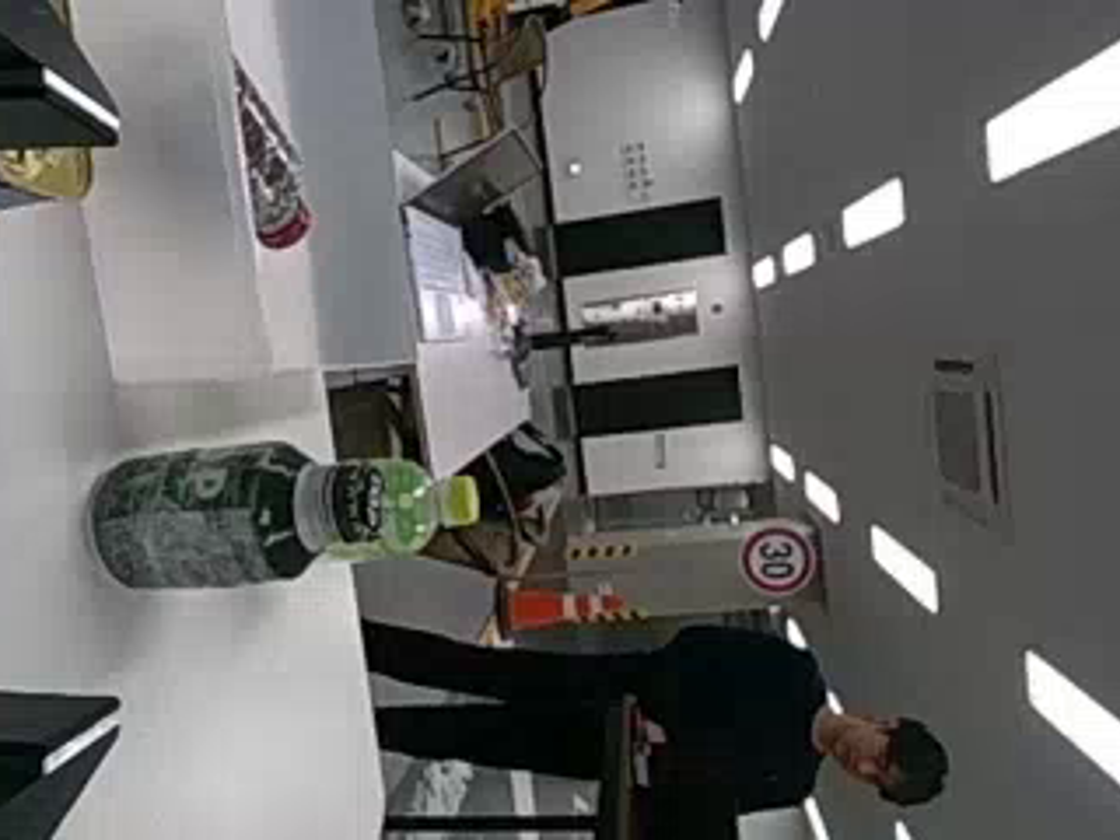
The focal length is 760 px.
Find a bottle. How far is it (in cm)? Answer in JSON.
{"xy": [208, 516], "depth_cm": 34.9}
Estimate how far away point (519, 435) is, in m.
2.267
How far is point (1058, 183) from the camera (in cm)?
283.4
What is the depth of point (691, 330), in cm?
638.9
